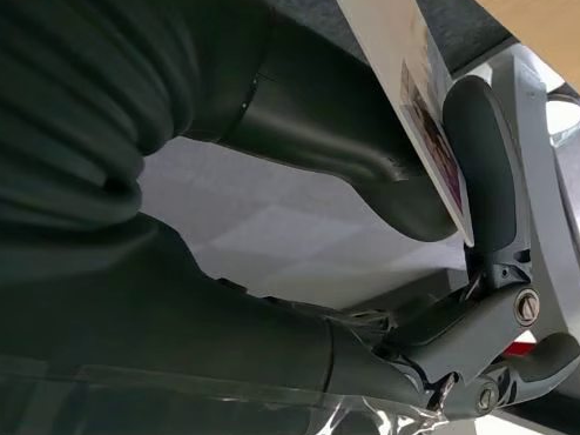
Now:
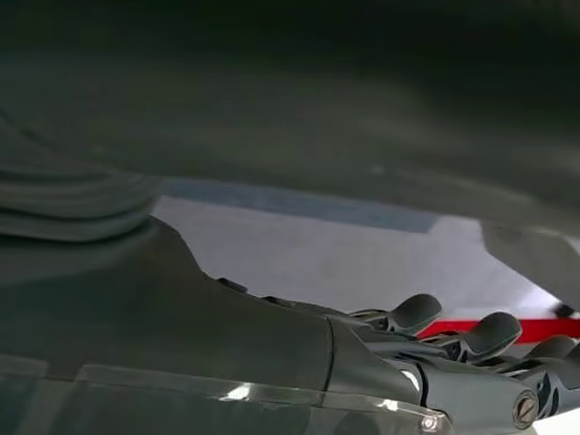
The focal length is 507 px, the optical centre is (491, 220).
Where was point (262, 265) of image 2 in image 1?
[262, 162]
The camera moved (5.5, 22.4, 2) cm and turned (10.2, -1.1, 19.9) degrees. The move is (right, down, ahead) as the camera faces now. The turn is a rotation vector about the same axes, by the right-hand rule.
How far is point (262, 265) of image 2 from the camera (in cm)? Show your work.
Match in image 1: (262, 162)
Lens distortion: small
Corrected for the turn = (262, 162) rotated by (-10.2, 1.1, -19.9) degrees = (281, 331)
Parallax in y = 331 - 265 = 66 px
Pixels from centre = 331 - 220 = 111 px
Depth = (focal length * move down - pixels from centre * move ahead) / parallax = (507 * 22.4 - 111 * 2) / 66 = (11356.8 - 222) / 66 = 11134.8 / 66 = 168.7 cm
